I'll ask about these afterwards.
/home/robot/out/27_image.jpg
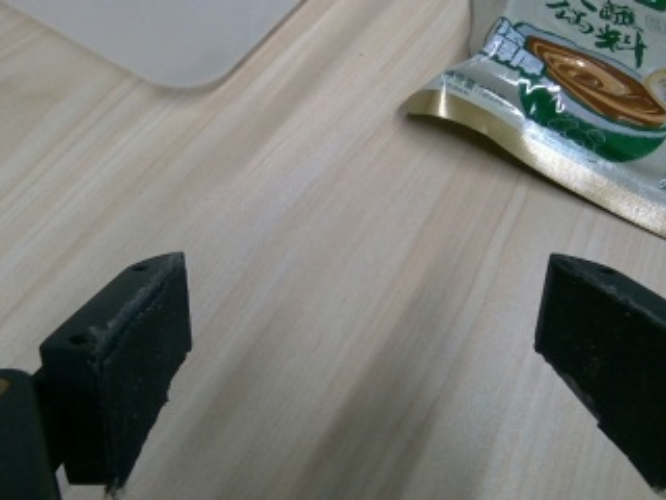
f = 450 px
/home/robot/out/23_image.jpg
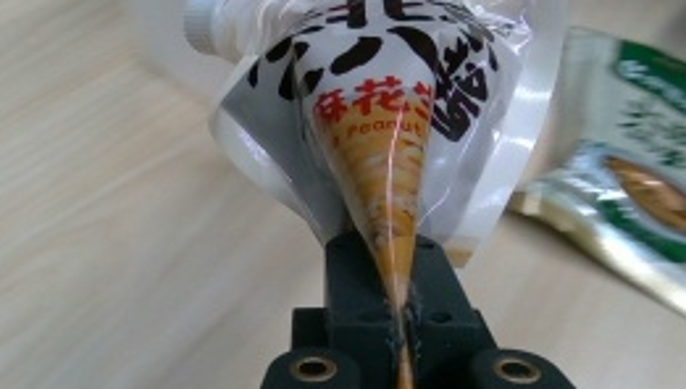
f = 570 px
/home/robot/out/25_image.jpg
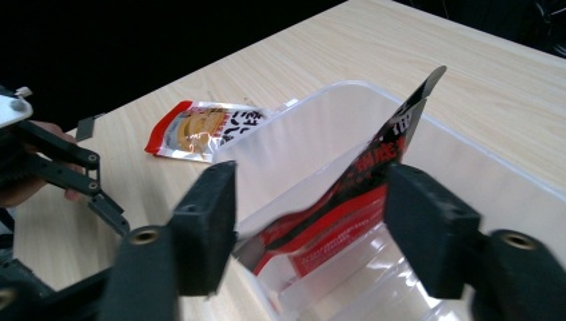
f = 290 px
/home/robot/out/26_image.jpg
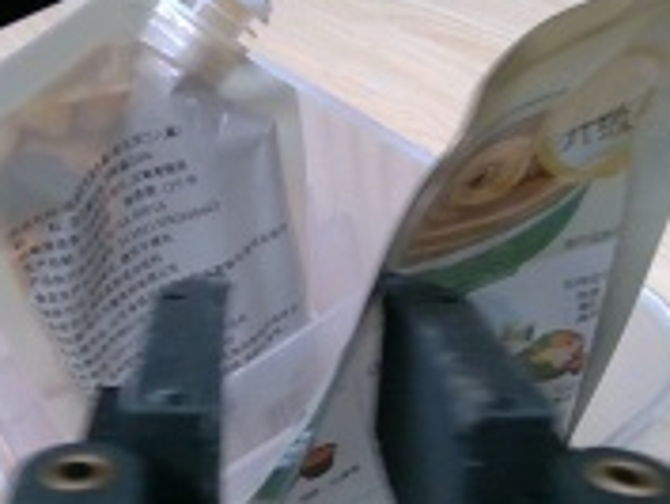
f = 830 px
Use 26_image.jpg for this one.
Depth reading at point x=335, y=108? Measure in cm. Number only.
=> 26.1
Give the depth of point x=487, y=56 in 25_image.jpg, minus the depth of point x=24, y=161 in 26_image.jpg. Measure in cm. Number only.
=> 19.6
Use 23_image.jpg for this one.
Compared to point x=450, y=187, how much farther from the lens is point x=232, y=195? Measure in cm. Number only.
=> 11.4
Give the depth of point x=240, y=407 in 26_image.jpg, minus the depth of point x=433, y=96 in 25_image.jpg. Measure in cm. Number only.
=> -9.6
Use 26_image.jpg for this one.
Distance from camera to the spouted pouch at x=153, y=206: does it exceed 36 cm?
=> no
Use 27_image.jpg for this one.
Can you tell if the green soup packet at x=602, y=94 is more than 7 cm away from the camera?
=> yes
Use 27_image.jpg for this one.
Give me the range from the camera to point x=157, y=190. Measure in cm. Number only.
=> 14.5
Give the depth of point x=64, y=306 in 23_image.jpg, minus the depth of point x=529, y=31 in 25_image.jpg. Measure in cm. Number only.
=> -91.9
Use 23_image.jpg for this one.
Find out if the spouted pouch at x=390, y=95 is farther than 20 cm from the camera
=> no
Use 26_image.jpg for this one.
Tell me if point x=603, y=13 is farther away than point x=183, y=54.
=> no
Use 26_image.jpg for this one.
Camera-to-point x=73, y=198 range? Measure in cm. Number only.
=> 17.4
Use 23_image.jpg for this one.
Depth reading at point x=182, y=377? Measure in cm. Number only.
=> 19.2
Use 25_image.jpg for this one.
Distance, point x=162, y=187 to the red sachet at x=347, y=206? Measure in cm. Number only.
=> 21.8
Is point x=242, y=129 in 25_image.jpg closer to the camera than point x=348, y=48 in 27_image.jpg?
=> no
